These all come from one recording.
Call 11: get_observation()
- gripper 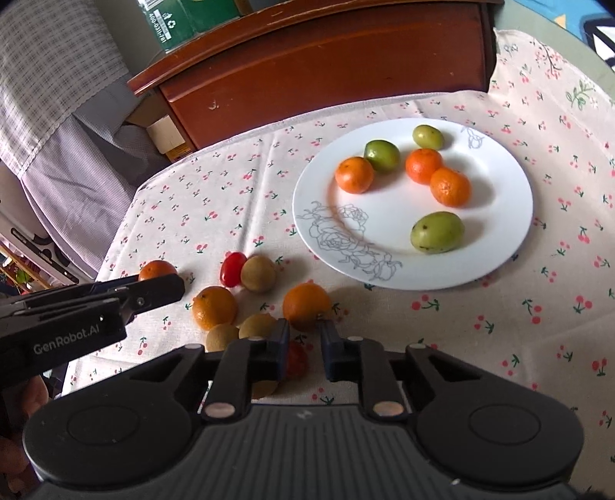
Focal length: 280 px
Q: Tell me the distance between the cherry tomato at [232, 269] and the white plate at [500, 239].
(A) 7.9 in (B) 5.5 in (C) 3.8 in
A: (A)
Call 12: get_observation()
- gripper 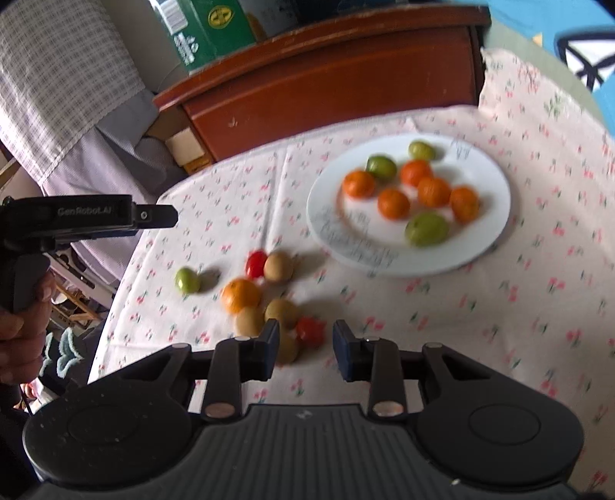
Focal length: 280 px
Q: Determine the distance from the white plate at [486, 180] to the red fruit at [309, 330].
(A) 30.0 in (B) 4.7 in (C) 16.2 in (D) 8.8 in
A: (D)
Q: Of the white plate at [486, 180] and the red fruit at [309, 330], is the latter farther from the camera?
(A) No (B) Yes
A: (A)
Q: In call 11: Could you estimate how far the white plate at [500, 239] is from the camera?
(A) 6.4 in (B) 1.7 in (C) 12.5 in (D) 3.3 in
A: (A)
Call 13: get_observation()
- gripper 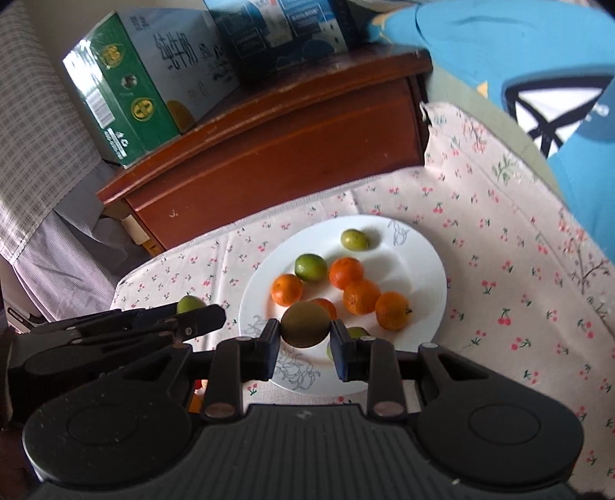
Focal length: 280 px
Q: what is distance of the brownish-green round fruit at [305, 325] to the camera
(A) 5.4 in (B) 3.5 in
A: (A)
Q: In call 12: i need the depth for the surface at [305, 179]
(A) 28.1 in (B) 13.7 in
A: (B)
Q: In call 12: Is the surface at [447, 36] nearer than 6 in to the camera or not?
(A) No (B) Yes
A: (A)
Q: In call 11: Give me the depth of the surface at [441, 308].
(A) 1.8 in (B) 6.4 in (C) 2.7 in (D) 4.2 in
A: (B)
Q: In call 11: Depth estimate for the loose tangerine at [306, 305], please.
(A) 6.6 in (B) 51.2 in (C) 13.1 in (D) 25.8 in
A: (A)
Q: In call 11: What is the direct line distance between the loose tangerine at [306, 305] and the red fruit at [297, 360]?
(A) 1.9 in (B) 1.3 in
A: (B)
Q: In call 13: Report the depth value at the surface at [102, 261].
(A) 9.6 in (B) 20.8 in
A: (B)
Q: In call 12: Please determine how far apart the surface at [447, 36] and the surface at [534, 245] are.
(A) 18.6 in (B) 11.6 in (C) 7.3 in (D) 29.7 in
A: (B)
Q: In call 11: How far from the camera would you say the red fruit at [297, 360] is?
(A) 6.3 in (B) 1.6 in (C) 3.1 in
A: (A)
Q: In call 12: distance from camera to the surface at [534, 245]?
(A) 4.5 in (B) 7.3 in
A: (B)
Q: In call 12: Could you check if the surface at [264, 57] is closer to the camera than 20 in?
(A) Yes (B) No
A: (A)
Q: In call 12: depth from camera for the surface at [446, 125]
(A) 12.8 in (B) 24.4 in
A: (A)
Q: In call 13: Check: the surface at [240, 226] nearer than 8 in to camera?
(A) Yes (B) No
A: (B)
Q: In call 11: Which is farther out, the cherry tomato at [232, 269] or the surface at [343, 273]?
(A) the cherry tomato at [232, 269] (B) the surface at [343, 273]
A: (A)
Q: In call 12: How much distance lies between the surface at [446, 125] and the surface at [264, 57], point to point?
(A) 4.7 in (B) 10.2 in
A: (B)
